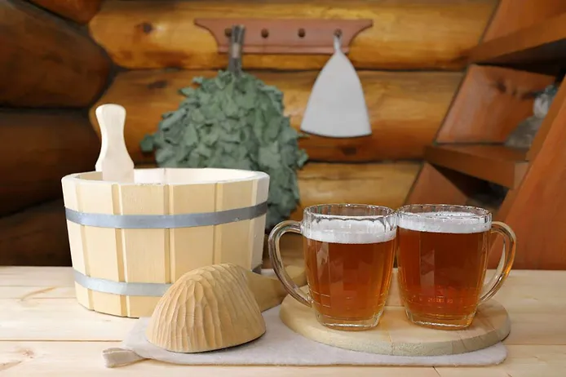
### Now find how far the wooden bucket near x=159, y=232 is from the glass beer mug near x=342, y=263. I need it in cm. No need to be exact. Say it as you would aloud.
twenty-two centimetres

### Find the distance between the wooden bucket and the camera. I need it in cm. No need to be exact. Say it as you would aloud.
ninety-three centimetres

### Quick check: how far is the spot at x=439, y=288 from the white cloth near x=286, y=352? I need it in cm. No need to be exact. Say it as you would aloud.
seventeen centimetres

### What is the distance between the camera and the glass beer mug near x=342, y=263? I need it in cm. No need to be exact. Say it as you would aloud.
eighty-five centimetres

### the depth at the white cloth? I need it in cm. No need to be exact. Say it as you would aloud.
eighty-three centimetres

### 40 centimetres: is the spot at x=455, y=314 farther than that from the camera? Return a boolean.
true

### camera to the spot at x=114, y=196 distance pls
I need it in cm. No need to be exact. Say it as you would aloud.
ninety-two centimetres

